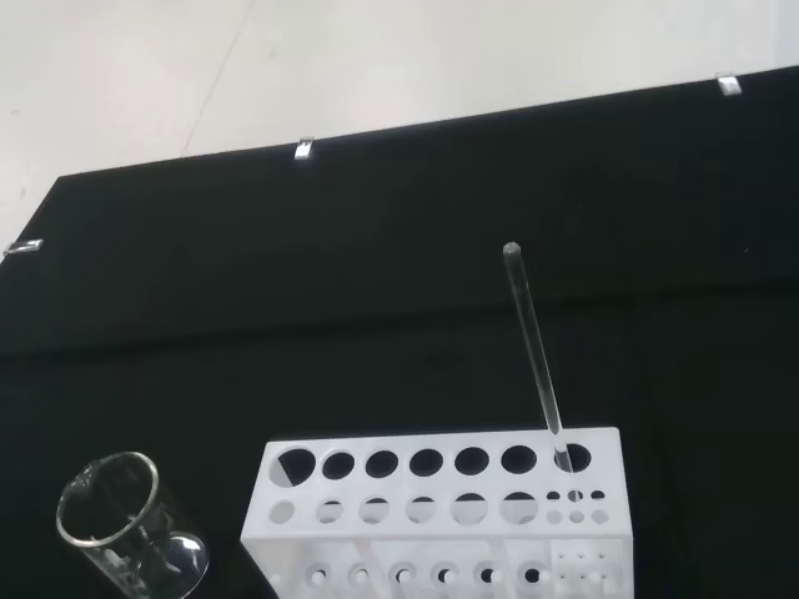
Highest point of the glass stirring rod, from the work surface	24.3 cm.
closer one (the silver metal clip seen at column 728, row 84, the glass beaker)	The glass beaker.
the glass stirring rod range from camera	36.1 cm.
